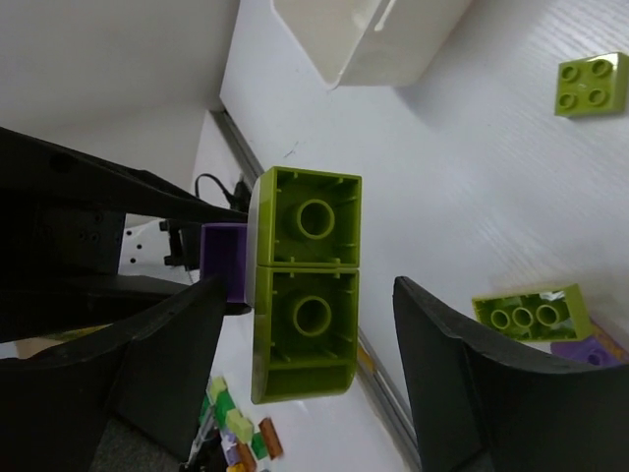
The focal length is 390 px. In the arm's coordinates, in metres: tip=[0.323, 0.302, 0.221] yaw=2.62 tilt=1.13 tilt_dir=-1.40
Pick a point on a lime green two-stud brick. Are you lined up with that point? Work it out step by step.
Lime green two-stud brick: pixel (591, 83)
Where the gripper would land if lowered straight down: (551, 243)
Gap right in the image: about 0.026 m
Gap up in the image: about 0.099 m
Image right, in the arm's axes = (cos(yaw), sin(yaw)) = (cos(2.62), sin(2.62)) = (-0.867, 0.498)
Image up, in the arm's axes = (-sin(yaw), cos(yaw)) = (-0.498, -0.867)
Move = gap right * image right + gap up * image up = 0.026 * (-0.867, 0.498) + 0.099 * (-0.498, -0.867) = (-0.072, -0.073) m
Goal = tip + move = (0.323, 0.302) + (-0.072, -0.073) = (0.251, 0.229) m
Length of the move = sqrt((-0.072)^2 + (-0.073)^2) = 0.103 m
Lined up (within 0.02 m)? 0.103 >= 0.02, so no
